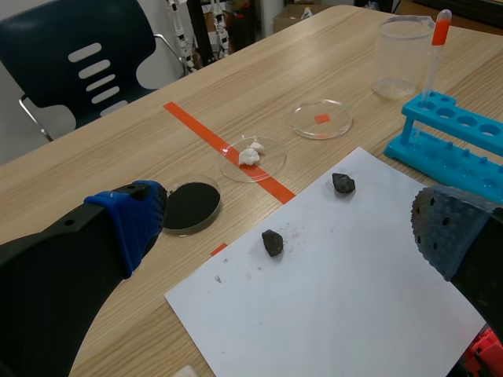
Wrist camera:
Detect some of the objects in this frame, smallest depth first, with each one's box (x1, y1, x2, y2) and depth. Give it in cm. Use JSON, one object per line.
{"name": "white paper sheet", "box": [166, 148, 484, 377], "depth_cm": 29.2}
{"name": "black rock", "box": [262, 229, 283, 257], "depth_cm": 31.2}
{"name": "black rock", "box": [332, 173, 355, 194], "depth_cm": 35.2}
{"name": "blue test tube rack", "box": [384, 92, 503, 203], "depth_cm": 35.4}
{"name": "orange tape strip", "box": [164, 102, 295, 204], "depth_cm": 37.6}
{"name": "black powder", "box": [164, 182, 221, 229], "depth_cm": 37.8}
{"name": "petri dish", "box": [163, 174, 222, 236], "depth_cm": 37.9}
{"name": "white chunk", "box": [239, 148, 259, 166], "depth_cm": 41.0}
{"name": "petri dish", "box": [219, 136, 287, 182], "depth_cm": 42.0}
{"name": "white chunk", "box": [248, 141, 265, 153], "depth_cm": 42.6}
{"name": "clear plastic beaker", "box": [372, 16, 435, 99], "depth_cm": 42.7}
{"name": "petri dish", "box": [291, 99, 353, 140], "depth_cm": 46.3}
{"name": "dark blue chair", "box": [0, 0, 185, 141], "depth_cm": 99.0}
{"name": "cardboard box", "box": [204, 11, 233, 53], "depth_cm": 203.4}
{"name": "cardboard box", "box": [274, 5, 331, 33], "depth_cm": 230.8}

